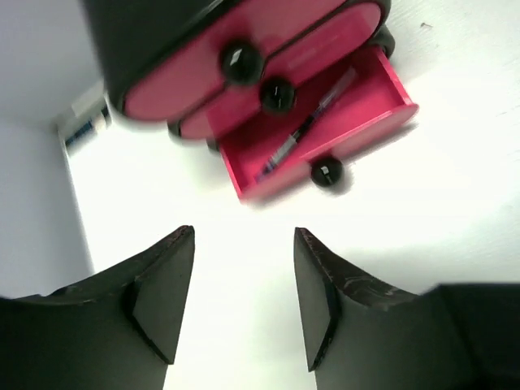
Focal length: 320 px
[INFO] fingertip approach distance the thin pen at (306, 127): 0.17 metres.
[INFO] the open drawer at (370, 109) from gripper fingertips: 0.21 metres.
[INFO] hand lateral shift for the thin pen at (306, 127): Right: 0.06 metres.
